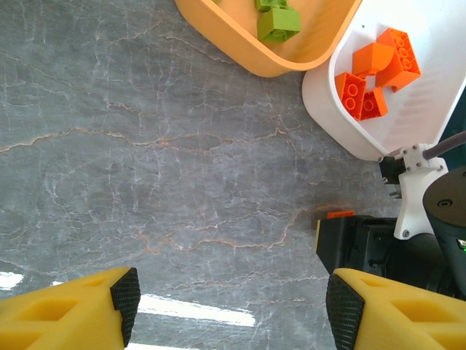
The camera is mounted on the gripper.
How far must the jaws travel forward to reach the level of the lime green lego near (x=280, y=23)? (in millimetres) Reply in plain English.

Moving straight along its axis, the tool tip reaches the level of the lime green lego near (x=280, y=23) after 241 millimetres.

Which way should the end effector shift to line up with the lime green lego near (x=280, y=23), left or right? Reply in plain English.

Relative to my fingers, the lime green lego near (x=280, y=23) is on my right.

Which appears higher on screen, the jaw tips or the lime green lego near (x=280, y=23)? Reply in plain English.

In the photo, the lime green lego near (x=280, y=23) appears higher than the jaw tips.

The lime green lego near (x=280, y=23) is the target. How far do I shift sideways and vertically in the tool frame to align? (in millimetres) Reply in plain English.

In the gripper's own frame, pointing the fingers straight at the lime green lego near (x=280, y=23) calls for a shift of 44 millimetres right and 84 millimetres up.

